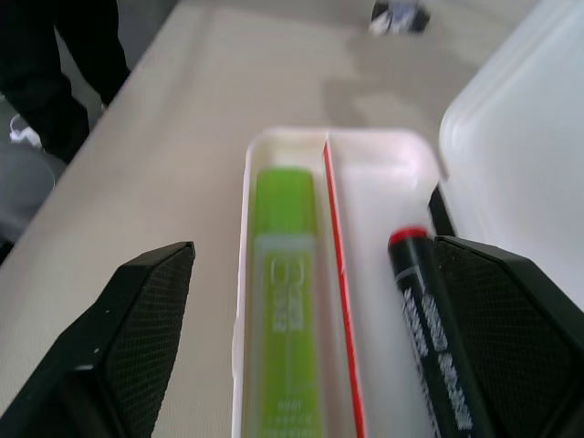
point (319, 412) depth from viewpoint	4 inches
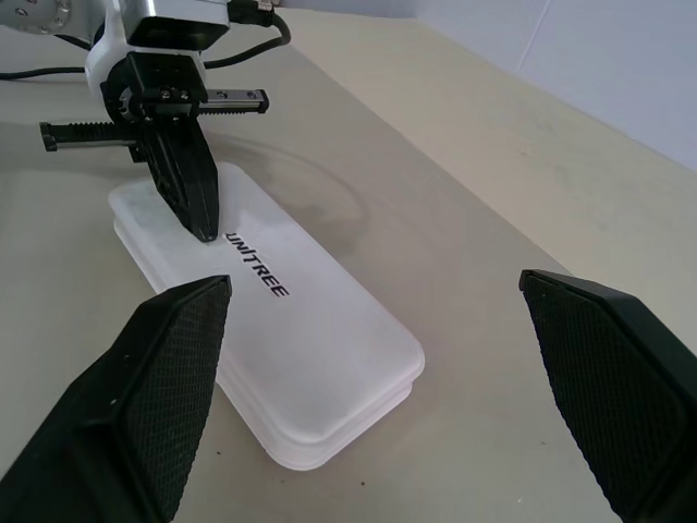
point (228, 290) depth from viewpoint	4 inches
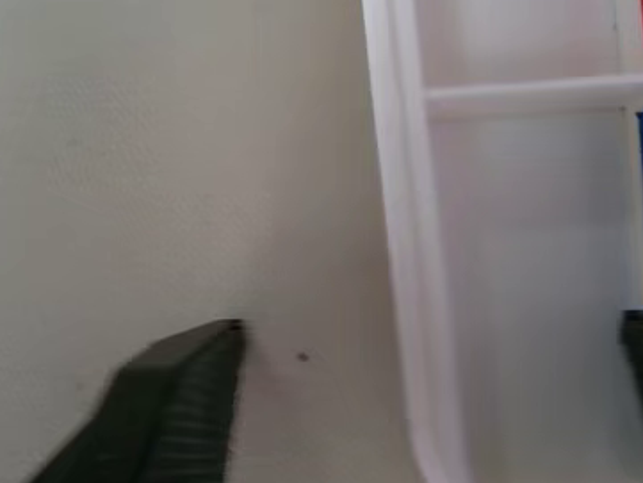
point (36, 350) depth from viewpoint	4 inches
